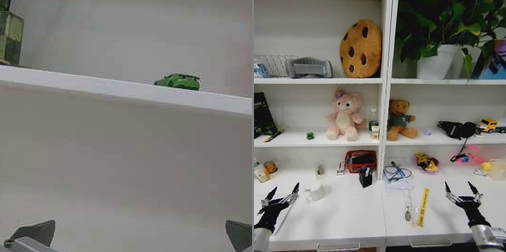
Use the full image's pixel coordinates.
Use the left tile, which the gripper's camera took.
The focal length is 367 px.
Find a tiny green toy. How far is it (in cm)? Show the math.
Location: (177, 83)
Opposite edges: (161, 78), (200, 83)
Apparent size = sqrt((200 - 161)^2 + (83 - 78)^2) = 39 px
True size ≈ 5.1 cm
Depth = focal length * true size / apparent size = 367 * 5.1 / 39 = 48.0 cm
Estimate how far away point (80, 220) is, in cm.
67.6
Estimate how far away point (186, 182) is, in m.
0.648
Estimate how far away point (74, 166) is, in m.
0.671
